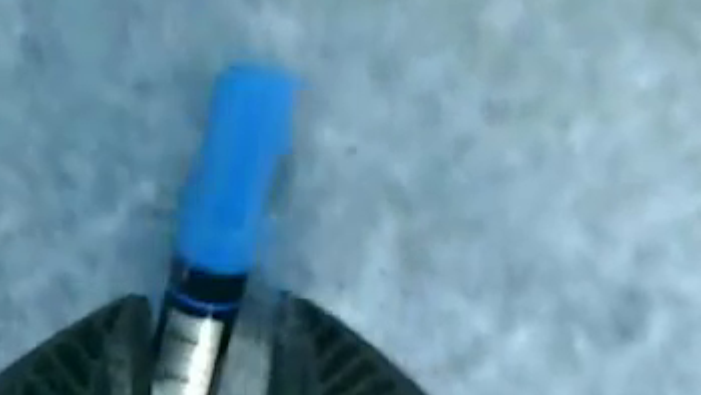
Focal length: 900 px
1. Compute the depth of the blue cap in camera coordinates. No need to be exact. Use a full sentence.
The photo places the blue cap at a depth of 11 centimetres.
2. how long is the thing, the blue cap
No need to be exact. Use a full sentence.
In the real world, the longest dimension of the blue cap is about 3 centimetres.
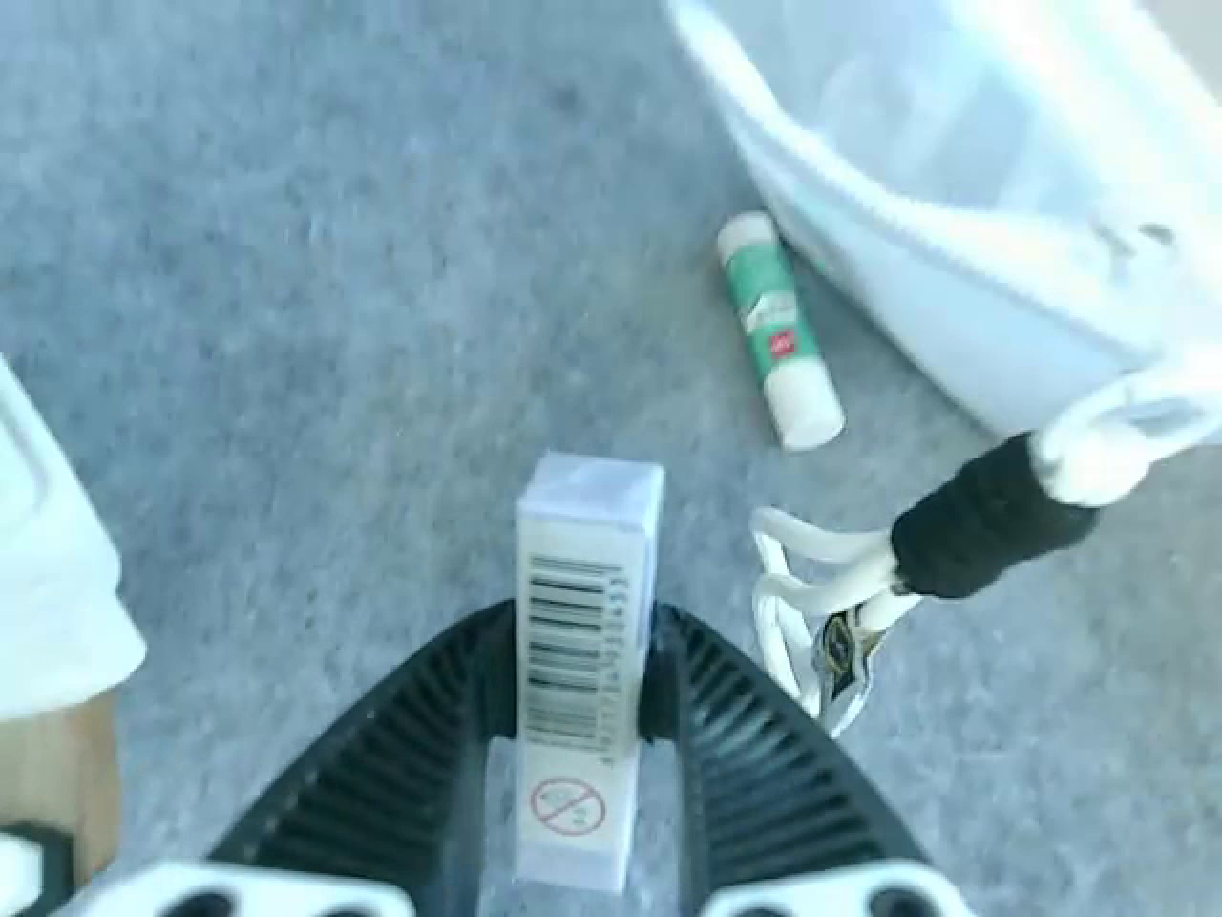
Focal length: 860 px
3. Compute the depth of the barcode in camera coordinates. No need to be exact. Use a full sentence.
The photo places the barcode at a depth of 11 centimetres.
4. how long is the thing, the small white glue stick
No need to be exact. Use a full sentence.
In the real world, the longest dimension of the small white glue stick is about 9 centimetres.
